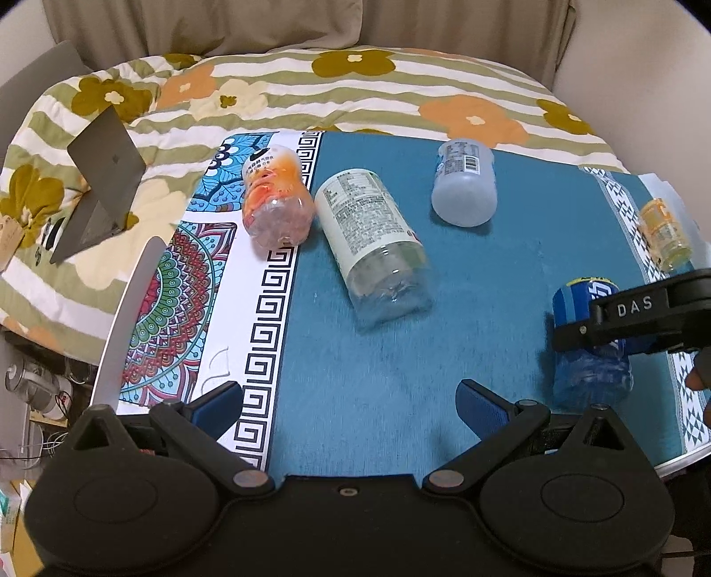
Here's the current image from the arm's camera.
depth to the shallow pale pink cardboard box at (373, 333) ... No shallow pale pink cardboard box visible.
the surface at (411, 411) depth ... 0.225 m.
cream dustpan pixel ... No cream dustpan visible.
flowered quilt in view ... Yes.
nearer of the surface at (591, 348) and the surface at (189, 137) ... The surface at (591, 348).
